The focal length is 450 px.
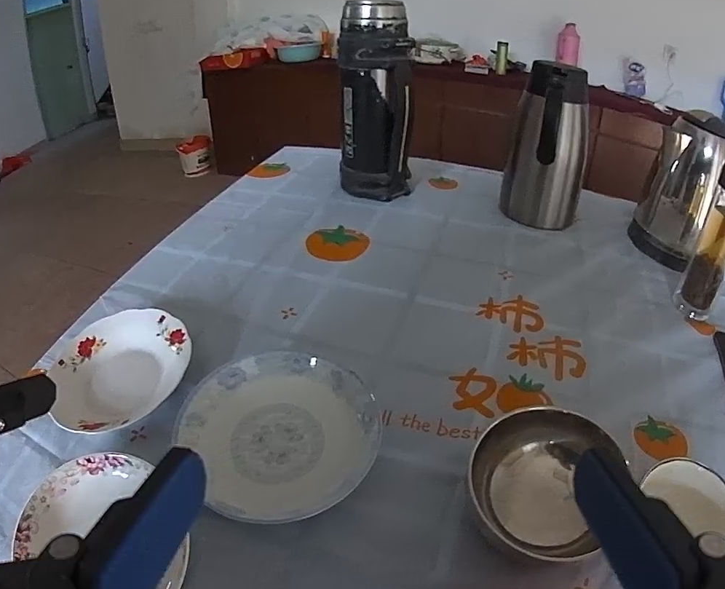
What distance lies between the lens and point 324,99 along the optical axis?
244.6cm

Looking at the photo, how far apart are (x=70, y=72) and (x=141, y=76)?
3.03m

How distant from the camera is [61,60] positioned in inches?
179.45

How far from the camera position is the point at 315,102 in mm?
2478

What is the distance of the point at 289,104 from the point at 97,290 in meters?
1.54

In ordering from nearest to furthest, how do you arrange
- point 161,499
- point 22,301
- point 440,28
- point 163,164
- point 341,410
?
point 161,499 → point 341,410 → point 22,301 → point 440,28 → point 163,164

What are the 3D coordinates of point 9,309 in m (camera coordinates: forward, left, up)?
(1.914, 1.974, -0.039)

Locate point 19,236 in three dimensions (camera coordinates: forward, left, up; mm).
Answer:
(2583, 2564, 476)

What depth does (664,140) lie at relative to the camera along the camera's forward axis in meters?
0.54

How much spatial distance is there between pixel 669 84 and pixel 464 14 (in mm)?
1271

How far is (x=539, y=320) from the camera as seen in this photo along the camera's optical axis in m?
0.49

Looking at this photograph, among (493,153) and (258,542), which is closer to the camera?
(258,542)

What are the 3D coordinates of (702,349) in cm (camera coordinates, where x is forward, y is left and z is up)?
(43.8, -42.5, -6.1)

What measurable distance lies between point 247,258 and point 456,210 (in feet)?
1.11

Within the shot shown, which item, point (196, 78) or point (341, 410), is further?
point (196, 78)

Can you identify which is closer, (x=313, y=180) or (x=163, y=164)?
(x=313, y=180)

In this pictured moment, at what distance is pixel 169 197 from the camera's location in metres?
2.79

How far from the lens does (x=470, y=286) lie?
54.1 centimetres

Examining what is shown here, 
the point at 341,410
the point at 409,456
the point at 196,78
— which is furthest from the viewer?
the point at 196,78

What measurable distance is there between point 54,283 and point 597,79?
10.771ft

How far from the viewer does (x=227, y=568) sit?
276 mm

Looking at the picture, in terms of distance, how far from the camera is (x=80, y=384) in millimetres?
413

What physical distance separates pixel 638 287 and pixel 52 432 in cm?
75.0
